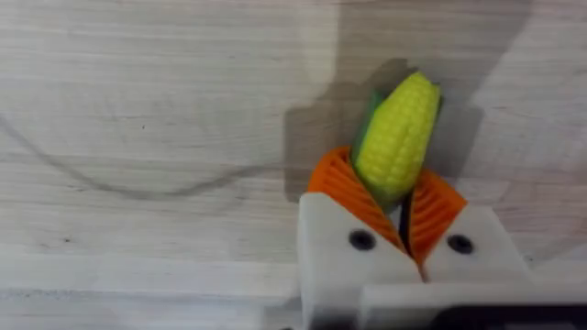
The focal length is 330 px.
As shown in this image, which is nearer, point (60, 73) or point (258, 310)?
point (60, 73)

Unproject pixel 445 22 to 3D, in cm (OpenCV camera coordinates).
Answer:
(7.4, -7.0, 16.0)

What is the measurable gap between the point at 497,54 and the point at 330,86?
0.277 feet

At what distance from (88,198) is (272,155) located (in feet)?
0.402

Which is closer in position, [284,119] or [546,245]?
[284,119]

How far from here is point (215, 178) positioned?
0.205 m

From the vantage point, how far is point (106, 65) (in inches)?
6.73

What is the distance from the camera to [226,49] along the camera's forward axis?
0.167 meters

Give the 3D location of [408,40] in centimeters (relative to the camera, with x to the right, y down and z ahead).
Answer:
(5.8, -6.3, 16.5)

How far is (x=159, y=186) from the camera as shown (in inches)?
8.20

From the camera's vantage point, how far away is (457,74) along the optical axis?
0.567 ft

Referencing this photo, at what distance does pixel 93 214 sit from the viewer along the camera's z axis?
0.719ft

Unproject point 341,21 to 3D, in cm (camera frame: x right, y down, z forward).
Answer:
(2.4, -7.0, 16.0)

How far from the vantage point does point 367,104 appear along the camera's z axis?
7.12 inches

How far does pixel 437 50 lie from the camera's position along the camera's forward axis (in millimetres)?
167

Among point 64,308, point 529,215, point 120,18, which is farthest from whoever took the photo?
point 64,308

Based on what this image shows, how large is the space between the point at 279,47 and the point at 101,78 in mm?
94

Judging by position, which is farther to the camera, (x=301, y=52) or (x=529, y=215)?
(x=529, y=215)

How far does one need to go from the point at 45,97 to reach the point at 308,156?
14.7 cm

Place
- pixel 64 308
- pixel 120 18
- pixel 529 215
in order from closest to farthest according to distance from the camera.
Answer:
1. pixel 120 18
2. pixel 529 215
3. pixel 64 308

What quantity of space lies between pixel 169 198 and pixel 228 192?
38 millimetres

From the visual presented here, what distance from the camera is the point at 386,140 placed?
171 mm
